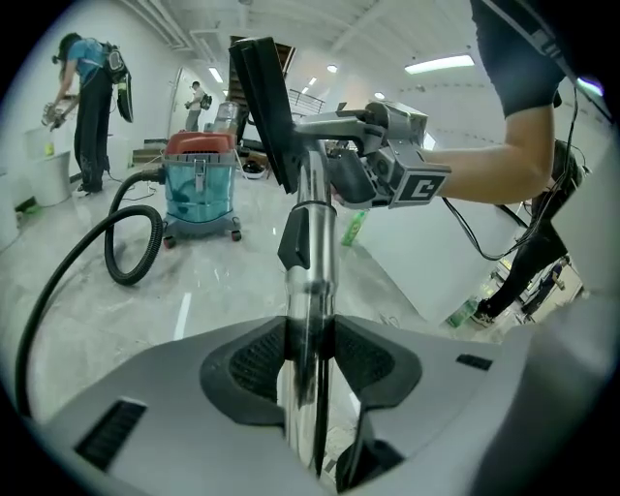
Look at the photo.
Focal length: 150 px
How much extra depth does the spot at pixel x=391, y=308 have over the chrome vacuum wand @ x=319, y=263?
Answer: ~47.1 cm.
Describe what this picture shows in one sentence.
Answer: A fisheye view past a gripper and a shiny metal tube shows a bright white room with a red-topped teal vacuum cleaner on the floor, a person in a blue shirt at the left, and someone's arm reaching in from the right.
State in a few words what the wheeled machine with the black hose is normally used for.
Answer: Vacuuming up dirt or spills
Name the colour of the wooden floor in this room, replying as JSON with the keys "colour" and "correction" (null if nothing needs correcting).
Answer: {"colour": "light grey", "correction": "The floor isn't wooden; it looks like shiny, marble-like tile."}
